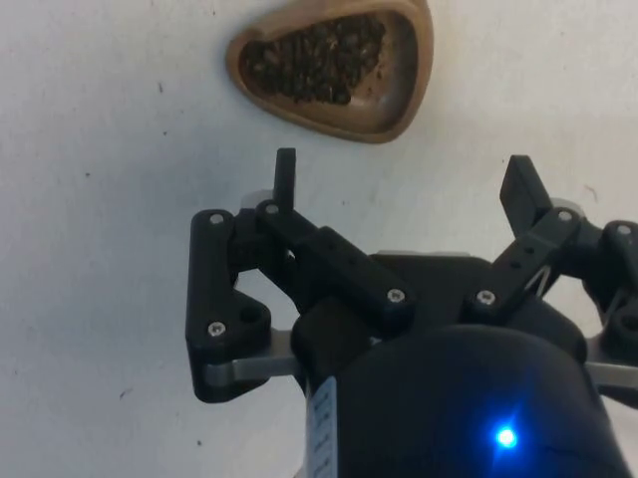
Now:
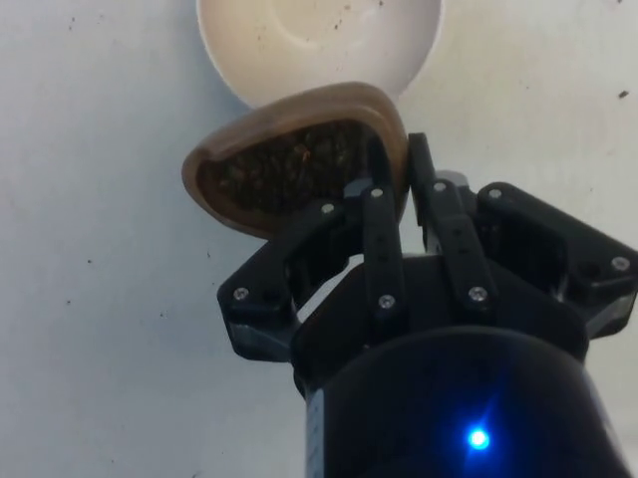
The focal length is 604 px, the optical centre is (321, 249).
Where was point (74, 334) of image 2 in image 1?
out of view
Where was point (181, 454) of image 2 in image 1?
[100, 365]
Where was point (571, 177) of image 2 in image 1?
out of view
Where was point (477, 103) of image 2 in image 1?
out of view
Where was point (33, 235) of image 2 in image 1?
out of view
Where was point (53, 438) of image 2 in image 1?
out of view
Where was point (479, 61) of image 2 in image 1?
out of view
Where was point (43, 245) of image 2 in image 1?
out of view
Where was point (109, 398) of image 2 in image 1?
[2, 290]
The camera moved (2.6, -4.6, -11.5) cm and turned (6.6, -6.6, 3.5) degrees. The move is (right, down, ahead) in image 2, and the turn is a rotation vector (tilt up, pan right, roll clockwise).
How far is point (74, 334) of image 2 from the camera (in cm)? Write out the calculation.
In image 1: out of view, so can't triangulate
Depth by eye ≈ 49.6 cm
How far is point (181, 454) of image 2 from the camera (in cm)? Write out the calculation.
In image 1: (100, 365)
Lens distortion: small
Corrected for the turn = (100, 365) rotated by (-6.6, 6.6, -3.5) degrees = (180, 445)
Shift in y = 445 - 454 = -9 px, too small to triangulate
Depth by eye ≈ 57.4 cm
